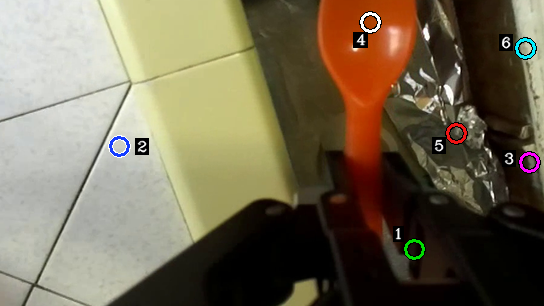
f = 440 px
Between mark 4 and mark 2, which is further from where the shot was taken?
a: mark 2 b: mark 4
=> a
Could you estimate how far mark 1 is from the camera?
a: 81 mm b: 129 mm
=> b
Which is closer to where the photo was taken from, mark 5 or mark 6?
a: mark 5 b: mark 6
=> b
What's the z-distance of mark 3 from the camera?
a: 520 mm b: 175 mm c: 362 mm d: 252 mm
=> c
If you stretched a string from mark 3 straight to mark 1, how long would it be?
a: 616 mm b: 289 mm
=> b
